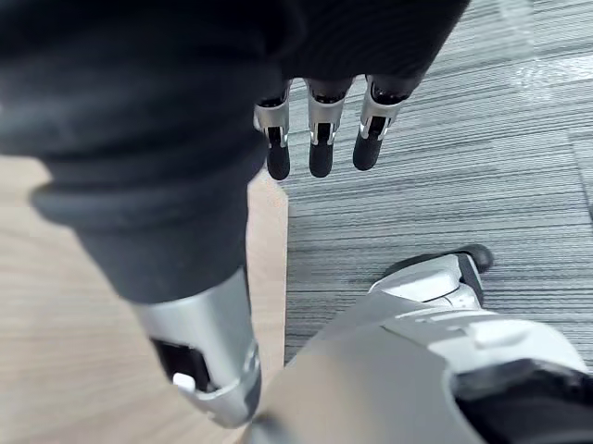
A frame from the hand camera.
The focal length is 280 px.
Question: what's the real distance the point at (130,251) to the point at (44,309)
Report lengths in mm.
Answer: It's about 228 mm.

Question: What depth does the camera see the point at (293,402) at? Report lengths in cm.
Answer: It's about 10.4 cm away.

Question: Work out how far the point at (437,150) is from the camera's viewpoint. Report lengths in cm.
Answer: Estimated at 62.1 cm.

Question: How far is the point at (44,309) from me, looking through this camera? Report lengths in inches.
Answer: The depth is 8.2 in.

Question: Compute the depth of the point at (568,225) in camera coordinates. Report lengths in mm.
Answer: The point at (568,225) sits about 518 mm away.

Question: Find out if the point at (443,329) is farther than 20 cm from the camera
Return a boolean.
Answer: false

